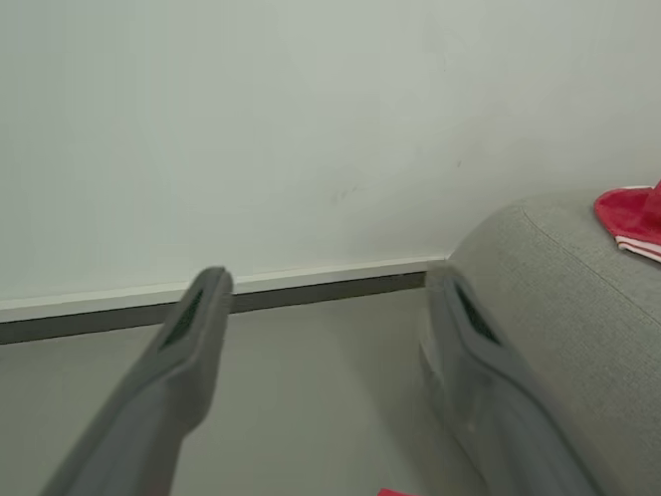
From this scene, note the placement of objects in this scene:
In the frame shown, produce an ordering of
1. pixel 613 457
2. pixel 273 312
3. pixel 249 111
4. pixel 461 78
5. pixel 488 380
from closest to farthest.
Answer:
pixel 488 380, pixel 613 457, pixel 249 111, pixel 461 78, pixel 273 312

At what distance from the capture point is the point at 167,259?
64.7cm

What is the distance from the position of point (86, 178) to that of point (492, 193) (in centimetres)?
63.8

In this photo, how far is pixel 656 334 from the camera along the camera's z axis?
39.8 centimetres

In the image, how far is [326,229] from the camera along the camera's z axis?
2.419ft

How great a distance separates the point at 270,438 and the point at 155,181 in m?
0.343

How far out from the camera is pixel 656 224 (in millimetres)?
449

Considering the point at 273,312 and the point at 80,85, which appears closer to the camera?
the point at 80,85

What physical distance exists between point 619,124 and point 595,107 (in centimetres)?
9.3

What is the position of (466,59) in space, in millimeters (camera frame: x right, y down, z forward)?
(185, -257, 656)

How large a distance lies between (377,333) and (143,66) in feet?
1.715

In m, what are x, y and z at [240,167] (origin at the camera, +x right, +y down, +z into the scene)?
(-0.113, -0.102, 0.610)

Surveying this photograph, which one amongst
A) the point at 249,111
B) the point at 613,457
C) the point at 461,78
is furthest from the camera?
the point at 461,78

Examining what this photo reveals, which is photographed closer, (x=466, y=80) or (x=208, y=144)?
(x=208, y=144)

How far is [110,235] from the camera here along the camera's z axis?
591 millimetres

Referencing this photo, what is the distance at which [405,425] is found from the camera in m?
0.661

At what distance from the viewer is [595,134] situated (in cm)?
87.1

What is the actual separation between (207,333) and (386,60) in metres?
0.584

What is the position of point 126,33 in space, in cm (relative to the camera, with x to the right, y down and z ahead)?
(-20.0, -21.1, 46.5)

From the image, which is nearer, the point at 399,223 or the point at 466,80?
the point at 466,80

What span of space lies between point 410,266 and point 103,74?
578mm

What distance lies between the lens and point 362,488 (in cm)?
57.3

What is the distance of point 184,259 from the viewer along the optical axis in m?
0.659
